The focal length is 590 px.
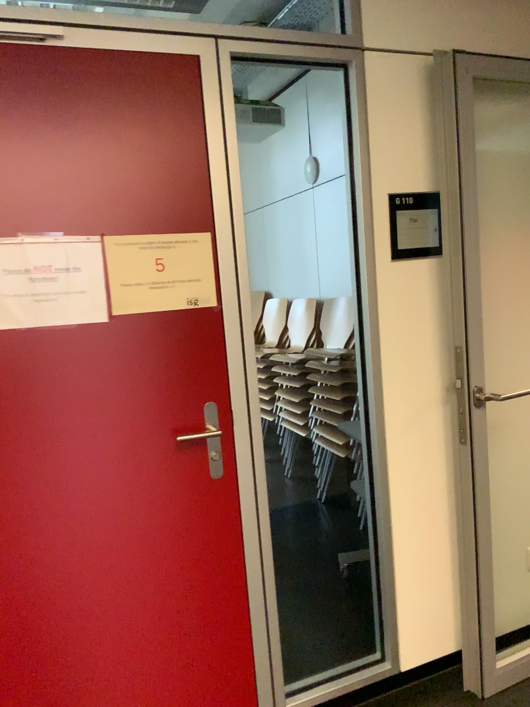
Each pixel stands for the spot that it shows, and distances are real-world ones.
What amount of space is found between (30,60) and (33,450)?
976mm

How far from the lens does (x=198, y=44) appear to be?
1609 mm

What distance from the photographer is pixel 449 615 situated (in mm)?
2119

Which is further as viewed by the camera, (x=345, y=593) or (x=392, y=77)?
(x=345, y=593)

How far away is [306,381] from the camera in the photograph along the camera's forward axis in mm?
3678

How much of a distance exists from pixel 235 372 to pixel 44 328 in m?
0.54

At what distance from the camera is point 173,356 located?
165 cm

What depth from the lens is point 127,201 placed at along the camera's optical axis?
1569 mm

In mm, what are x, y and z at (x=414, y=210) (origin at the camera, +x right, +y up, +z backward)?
(483, 437, -1885)

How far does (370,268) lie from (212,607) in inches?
45.4

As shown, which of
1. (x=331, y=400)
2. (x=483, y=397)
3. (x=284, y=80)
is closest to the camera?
(x=483, y=397)

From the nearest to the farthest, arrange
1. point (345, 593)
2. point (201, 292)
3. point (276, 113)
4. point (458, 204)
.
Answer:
point (201, 292)
point (458, 204)
point (345, 593)
point (276, 113)

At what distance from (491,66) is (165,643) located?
199cm

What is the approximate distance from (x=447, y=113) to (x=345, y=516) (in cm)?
231

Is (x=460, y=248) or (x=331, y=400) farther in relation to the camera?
(x=331, y=400)

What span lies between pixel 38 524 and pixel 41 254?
70 cm

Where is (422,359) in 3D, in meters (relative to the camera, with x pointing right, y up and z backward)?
(0.54, -0.05, -1.99)

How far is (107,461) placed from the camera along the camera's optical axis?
5.24 ft

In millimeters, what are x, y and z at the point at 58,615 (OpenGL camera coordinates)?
(-553, -725, -1574)

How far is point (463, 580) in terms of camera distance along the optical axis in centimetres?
201

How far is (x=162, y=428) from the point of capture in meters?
1.65

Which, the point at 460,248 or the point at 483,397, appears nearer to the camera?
the point at 460,248

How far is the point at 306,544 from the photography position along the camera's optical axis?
10.6ft
